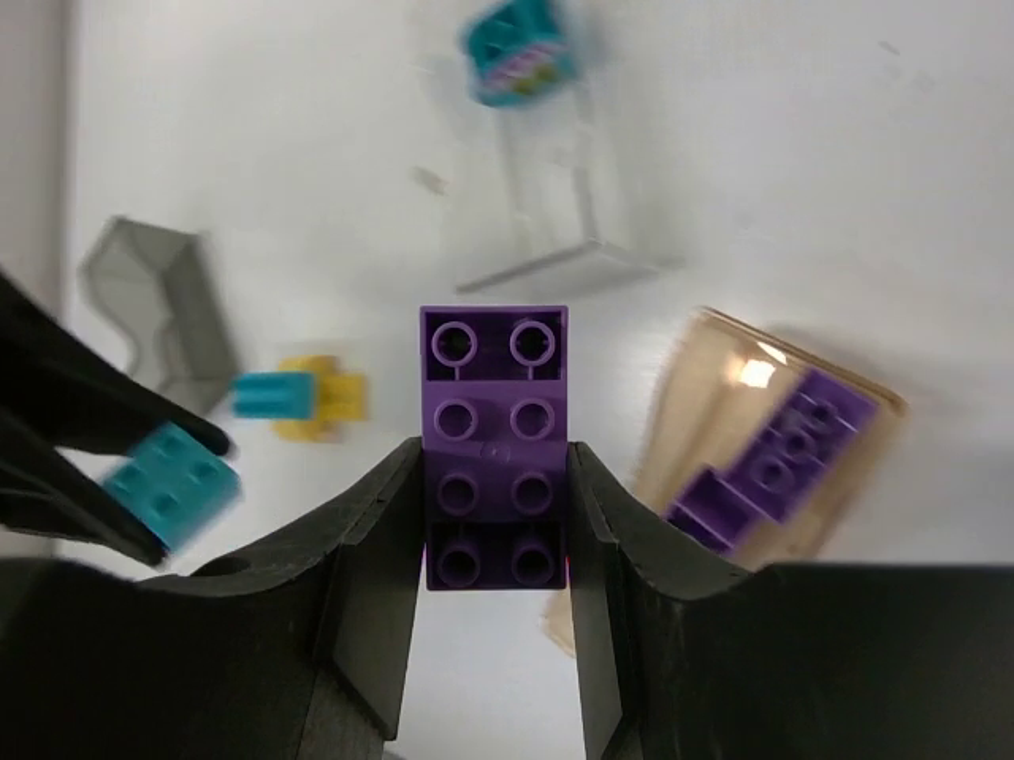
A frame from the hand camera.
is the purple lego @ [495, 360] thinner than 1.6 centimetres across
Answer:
No
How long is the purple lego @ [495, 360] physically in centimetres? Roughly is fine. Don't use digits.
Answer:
Six centimetres
